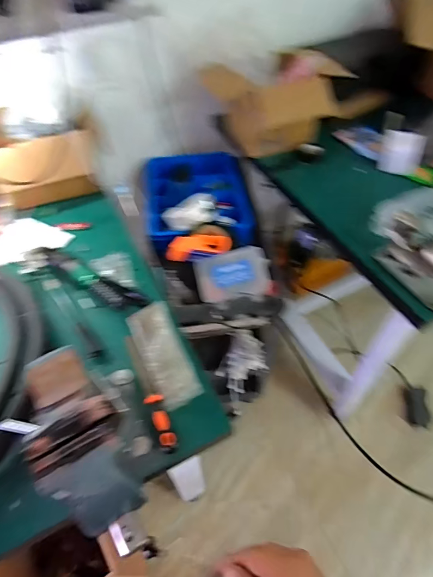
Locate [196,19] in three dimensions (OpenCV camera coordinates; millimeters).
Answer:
(-54, -725, 1002)

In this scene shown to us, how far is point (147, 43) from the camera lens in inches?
39.77

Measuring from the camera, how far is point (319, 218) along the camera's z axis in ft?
3.334

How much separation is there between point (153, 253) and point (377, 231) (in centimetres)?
59.0

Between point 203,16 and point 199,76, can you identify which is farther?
point 199,76

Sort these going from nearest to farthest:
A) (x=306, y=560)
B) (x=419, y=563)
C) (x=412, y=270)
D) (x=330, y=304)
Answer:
(x=306, y=560), (x=412, y=270), (x=419, y=563), (x=330, y=304)

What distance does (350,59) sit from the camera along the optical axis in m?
1.114

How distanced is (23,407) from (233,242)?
0.640 m

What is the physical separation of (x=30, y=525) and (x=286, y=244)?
152.4 cm

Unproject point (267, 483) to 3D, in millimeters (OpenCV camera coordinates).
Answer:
(176, 671, 1248)

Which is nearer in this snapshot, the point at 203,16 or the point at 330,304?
the point at 203,16

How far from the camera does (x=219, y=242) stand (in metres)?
1.005

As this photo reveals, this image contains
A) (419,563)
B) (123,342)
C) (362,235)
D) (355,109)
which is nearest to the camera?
(123,342)

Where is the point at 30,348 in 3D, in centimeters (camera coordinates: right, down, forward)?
(-35.3, 11.3, 69.9)

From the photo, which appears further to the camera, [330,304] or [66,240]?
[330,304]

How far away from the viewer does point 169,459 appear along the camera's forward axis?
0.607m

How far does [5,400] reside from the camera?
0.632m

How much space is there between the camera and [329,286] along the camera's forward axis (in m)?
1.628

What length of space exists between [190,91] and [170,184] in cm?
28.5

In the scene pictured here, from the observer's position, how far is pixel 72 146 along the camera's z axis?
34.34 inches

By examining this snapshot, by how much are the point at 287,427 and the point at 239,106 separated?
1.134 metres

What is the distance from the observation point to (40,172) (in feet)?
2.825

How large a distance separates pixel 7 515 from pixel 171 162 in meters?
1.070
